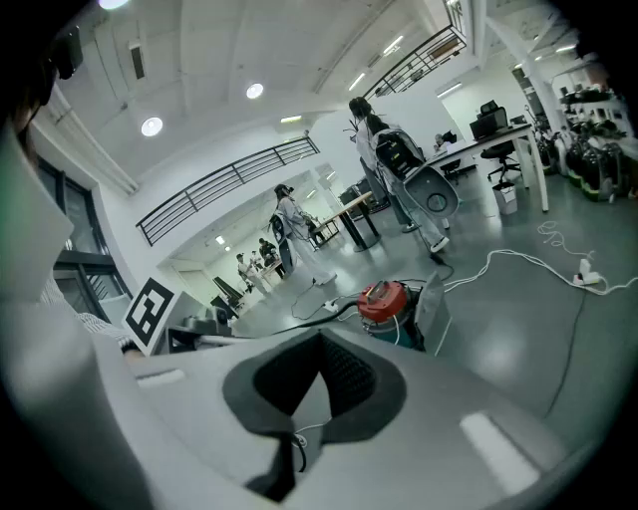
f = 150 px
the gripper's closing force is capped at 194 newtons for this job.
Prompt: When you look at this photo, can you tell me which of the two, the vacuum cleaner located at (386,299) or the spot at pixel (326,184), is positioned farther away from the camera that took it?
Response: spot at pixel (326,184)

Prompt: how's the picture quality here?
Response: it's a wide fisheye view with dark corners, bright ceiling lights and a bit of softness.

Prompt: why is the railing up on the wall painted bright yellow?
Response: it isn't yellow, the railing is dark.

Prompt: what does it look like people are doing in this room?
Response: a few people seem to be standing and working around tables in a big open room, some wearing gear on their backs.

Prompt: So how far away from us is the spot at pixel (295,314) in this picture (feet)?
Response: 6.4

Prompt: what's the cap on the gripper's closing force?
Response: 194 newtons

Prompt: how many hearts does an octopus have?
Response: an octopus has three hearts.

